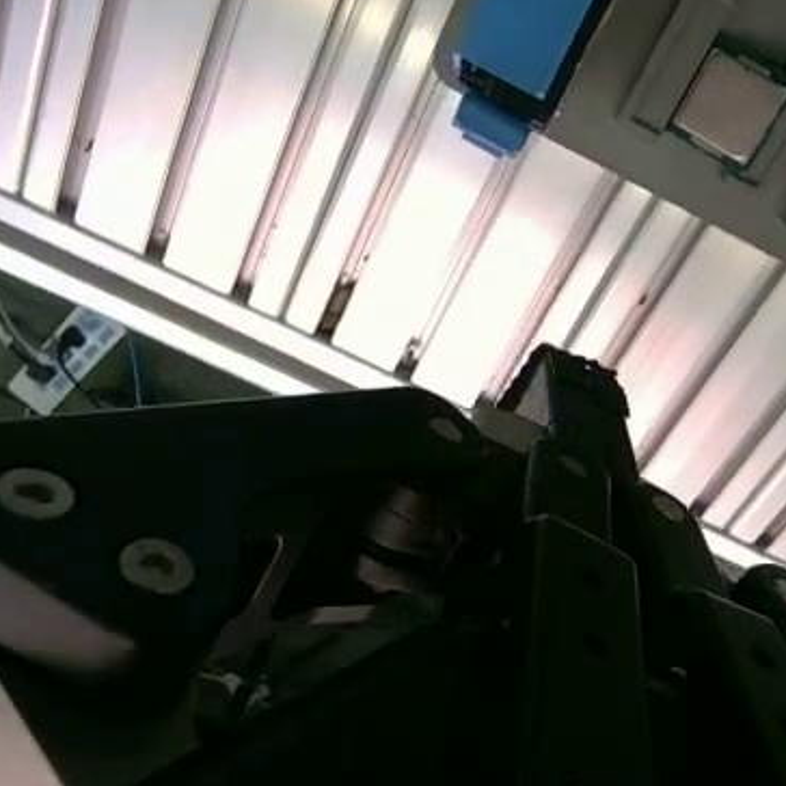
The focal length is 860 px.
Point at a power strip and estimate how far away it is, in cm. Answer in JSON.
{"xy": [42, 396], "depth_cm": 135.9}
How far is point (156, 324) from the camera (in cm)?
39.0
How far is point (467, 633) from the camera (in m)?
0.088
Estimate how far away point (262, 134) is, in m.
0.346
